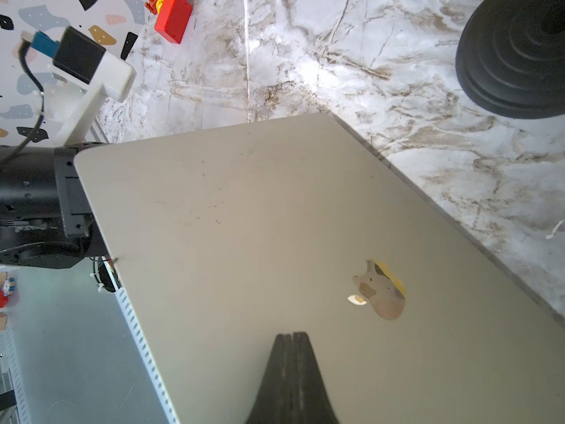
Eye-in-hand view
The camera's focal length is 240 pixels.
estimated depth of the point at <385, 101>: 23.3 cm
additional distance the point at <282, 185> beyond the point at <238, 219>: 2.8 cm
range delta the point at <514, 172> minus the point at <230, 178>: 3.0 cm
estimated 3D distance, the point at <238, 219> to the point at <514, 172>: 21.9 cm
